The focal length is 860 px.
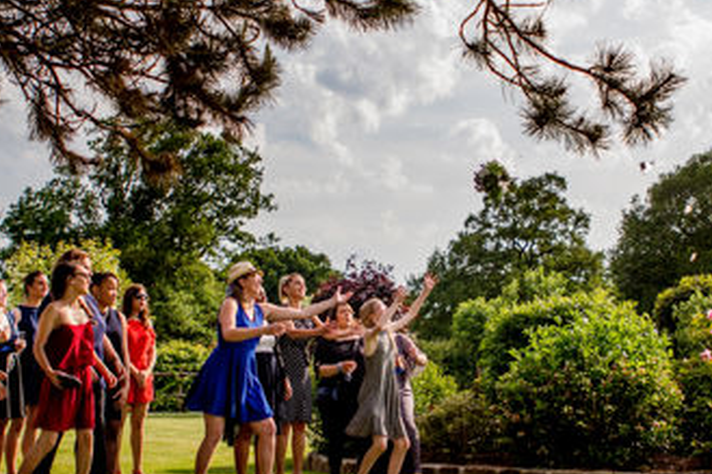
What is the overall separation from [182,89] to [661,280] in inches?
1567

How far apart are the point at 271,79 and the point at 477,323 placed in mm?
17782

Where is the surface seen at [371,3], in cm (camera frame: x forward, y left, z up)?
(634, -13, 175)

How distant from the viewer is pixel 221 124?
6.86 meters

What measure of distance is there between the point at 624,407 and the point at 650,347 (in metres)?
1.06

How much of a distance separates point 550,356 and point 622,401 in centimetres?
97

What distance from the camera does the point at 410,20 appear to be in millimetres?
6334

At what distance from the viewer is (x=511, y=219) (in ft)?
150

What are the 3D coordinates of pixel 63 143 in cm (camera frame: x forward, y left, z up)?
(740, 241, 79)

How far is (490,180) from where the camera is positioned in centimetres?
527

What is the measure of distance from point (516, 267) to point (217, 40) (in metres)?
39.3

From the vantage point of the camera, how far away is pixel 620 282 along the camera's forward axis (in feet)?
148

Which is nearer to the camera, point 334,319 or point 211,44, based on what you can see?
point 211,44

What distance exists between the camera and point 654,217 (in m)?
43.6

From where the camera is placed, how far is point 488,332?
520 inches

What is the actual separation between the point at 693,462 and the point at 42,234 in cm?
3564

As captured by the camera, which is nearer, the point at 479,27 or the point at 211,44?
the point at 479,27

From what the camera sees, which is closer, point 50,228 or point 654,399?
point 654,399

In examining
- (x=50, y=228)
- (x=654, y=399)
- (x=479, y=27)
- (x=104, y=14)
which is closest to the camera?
(x=479, y=27)

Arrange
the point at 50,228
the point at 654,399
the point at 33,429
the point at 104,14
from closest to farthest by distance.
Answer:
the point at 104,14, the point at 33,429, the point at 654,399, the point at 50,228

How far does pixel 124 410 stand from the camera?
29.0 ft

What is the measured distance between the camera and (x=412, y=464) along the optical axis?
30.0 ft

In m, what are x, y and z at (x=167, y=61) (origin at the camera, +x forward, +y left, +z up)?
(6.70, 1.42, 1.36)
